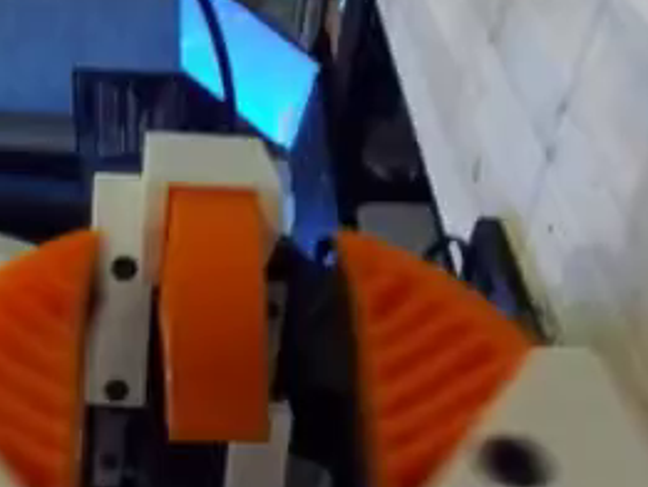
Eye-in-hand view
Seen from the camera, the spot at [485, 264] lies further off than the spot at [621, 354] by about 0.132 metres.
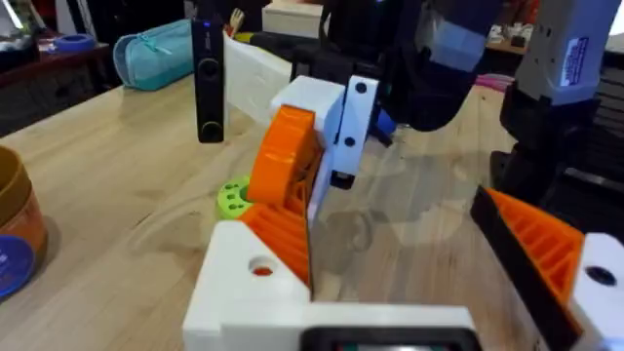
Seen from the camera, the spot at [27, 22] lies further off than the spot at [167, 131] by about 0.624 metres.
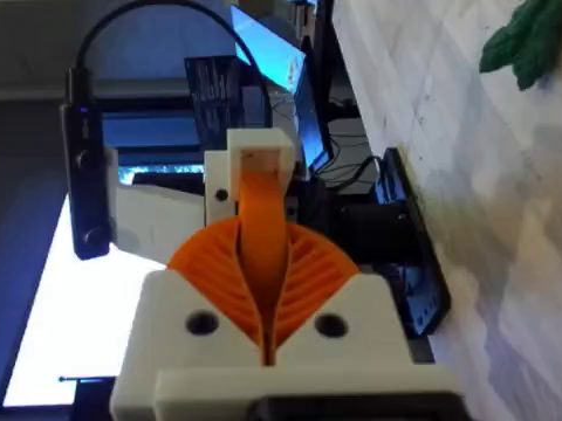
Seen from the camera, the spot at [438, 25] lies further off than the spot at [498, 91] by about 0.087 metres.
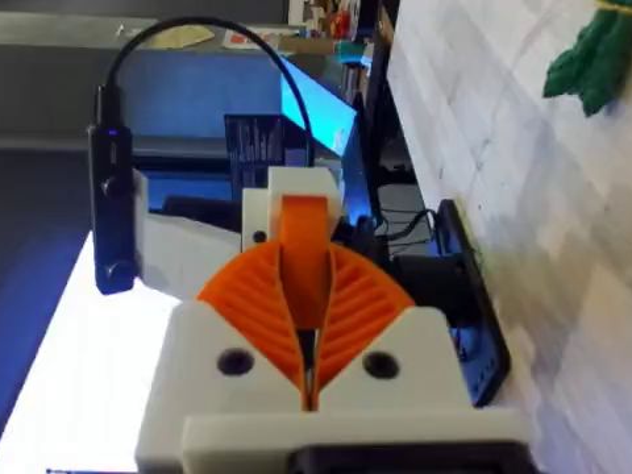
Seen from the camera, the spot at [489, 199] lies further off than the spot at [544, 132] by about 0.085 metres.
